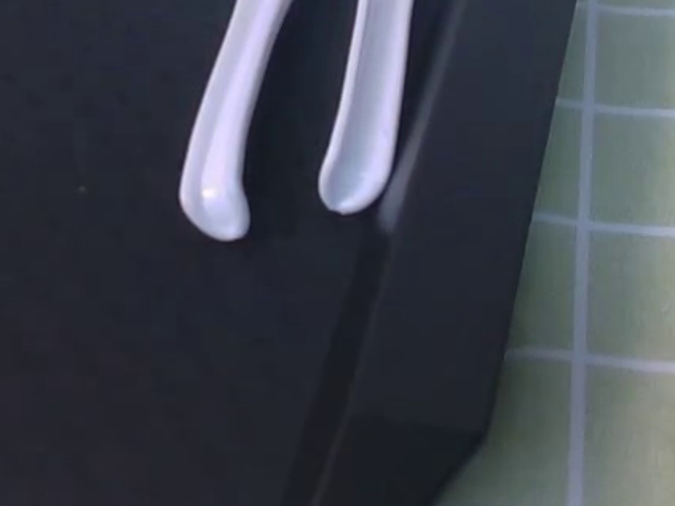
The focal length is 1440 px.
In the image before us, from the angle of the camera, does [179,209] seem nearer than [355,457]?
No

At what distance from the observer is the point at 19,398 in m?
0.28

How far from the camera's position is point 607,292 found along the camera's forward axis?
290 mm

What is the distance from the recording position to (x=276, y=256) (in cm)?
29.7

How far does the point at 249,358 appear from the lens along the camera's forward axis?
28.0cm

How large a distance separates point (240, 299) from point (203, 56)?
7.5 centimetres

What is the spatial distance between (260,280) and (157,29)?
0.278 feet

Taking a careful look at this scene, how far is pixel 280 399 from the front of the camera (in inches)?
10.76

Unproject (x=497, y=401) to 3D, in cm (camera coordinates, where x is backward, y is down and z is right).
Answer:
(-27.4, 2.8, 3.0)

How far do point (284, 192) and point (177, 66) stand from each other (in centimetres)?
5.0

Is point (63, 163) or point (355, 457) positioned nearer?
point (355, 457)

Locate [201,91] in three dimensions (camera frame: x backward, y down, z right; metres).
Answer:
(-0.331, -0.037, -0.031)

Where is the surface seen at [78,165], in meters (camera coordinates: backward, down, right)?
(-0.317, -0.019, -0.057)

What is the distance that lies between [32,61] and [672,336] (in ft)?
0.53

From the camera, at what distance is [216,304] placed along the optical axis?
29.0 cm

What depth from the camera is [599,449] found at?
0.27 metres

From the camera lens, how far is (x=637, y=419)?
0.886 feet

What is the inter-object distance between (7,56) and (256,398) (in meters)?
0.12

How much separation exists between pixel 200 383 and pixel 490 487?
58 mm

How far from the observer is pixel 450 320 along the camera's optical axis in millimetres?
264
